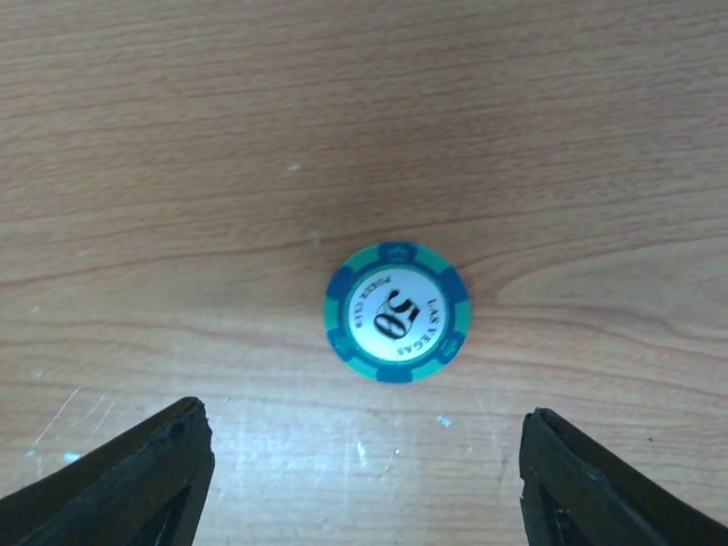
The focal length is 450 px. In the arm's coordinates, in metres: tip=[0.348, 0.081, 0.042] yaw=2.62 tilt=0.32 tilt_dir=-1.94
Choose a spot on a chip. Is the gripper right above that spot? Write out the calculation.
Chip: pixel (398, 300)
Spot straight below the gripper: (375, 370)
Offset right in the image ≈ 0.007 m
Offset up in the image ≈ 0.020 m
Image right, in the arm's axes = (cos(yaw), sin(yaw)) = (cos(2.62), sin(2.62)) = (-0.867, 0.498)
Image up, in the arm's axes = (-sin(yaw), cos(yaw)) = (-0.498, -0.867)
Move = offset right · image right + offset up · image up = 0.007 · (-0.867, 0.498) + 0.020 · (-0.498, -0.867) = (-0.016, -0.014) m
New position = tip + move = (0.348, 0.081) + (-0.016, -0.014) = (0.332, 0.067) m
Distance to move = √((-0.016)² + (-0.014)²) = 0.021 m
Lined up (within 0.02 m)? 0.021 ≥ 0.02, so no
